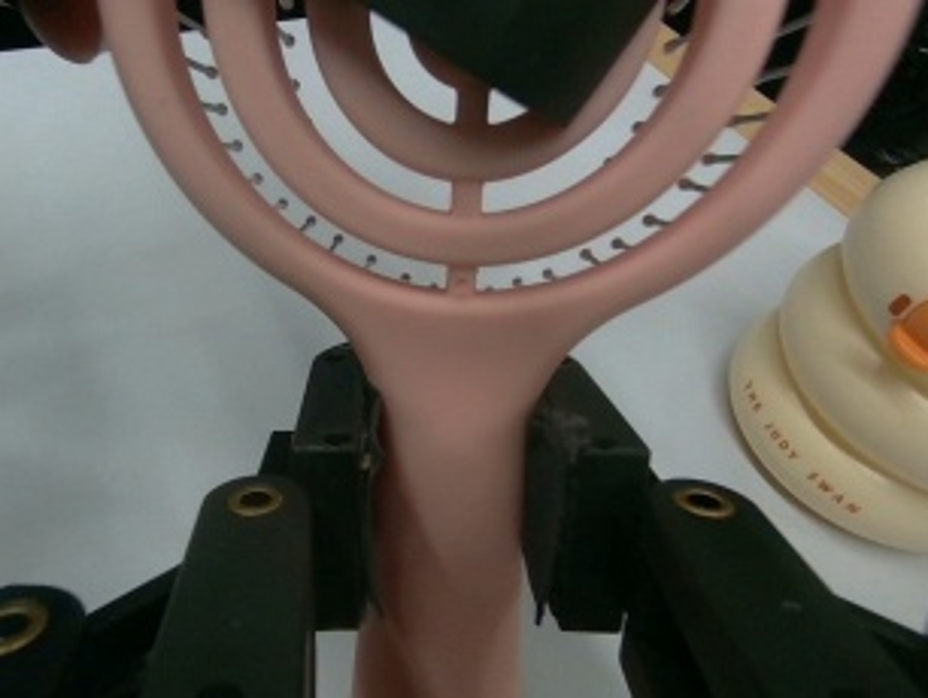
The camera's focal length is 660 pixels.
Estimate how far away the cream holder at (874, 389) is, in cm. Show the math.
True size ≈ 11.0 cm
Opposite edges: (874, 192), (874, 538)
Apparent size = 538 - 192 = 346 px
Depth = focal length · true size / apparent size = 660 · 11.0 / 346 = 21.0 cm
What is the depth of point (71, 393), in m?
0.223
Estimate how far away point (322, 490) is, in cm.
7.3
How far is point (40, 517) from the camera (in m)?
0.195
